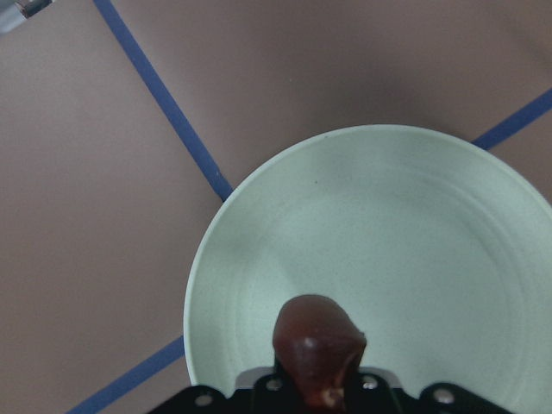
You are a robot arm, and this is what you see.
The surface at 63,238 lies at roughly 0.24 m from the camera.
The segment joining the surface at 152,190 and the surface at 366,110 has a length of 0.14 m.
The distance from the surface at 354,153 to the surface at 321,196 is 0.03 m.
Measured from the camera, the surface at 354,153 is 0.21 m away.
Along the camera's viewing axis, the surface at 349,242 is 0.22 m out.
